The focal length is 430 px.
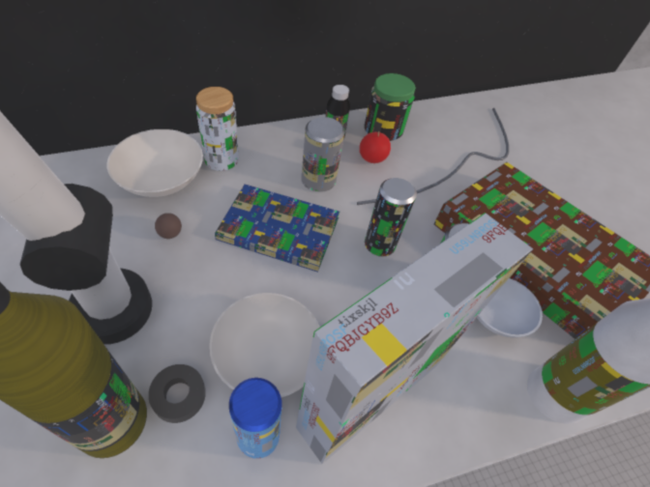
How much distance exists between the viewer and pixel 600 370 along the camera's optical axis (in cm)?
48.2

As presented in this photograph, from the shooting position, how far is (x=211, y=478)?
0.49m

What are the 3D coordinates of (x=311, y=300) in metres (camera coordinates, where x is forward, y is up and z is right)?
(0.649, -0.086, -0.021)

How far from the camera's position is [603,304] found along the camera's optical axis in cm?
63.3

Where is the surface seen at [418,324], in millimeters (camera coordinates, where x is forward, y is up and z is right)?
(331, -61, 70)

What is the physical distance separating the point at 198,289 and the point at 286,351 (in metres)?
0.17

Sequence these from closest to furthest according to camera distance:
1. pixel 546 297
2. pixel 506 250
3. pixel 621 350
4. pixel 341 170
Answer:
pixel 506 250, pixel 621 350, pixel 546 297, pixel 341 170

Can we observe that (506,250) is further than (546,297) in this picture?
No

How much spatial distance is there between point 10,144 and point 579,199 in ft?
2.94

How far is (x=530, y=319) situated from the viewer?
2.135ft

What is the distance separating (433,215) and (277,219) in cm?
28.2

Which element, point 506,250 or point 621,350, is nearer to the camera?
point 506,250

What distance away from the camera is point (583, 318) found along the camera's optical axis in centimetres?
62.9

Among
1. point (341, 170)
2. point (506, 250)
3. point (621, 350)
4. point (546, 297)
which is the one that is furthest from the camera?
point (341, 170)

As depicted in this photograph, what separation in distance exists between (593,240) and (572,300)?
136 mm

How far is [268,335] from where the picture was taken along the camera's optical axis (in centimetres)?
60.1

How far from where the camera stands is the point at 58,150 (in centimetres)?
95.8

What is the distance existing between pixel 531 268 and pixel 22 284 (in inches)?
30.02

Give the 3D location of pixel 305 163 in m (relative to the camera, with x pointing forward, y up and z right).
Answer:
(0.750, 0.141, -0.036)

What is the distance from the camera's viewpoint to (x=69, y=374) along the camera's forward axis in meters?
0.33

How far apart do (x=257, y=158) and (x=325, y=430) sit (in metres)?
0.55

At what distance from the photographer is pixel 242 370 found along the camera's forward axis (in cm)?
56.5

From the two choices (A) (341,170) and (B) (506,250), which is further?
(A) (341,170)
